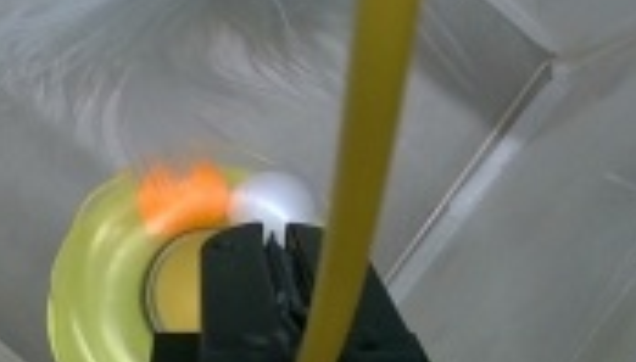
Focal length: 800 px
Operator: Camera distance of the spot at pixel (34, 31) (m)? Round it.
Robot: 0.35
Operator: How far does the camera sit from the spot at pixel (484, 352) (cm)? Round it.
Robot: 25
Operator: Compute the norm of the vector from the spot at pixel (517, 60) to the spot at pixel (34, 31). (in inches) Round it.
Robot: 9
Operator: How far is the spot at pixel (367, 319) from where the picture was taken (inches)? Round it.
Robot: 3
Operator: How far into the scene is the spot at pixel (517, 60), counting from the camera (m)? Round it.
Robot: 0.40
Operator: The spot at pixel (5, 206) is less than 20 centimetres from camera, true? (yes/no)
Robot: No.
